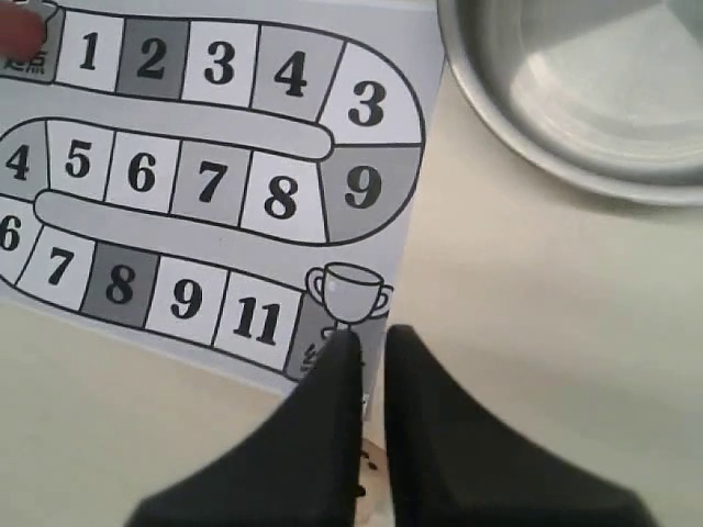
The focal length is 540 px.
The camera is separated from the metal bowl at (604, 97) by 9.5 in.
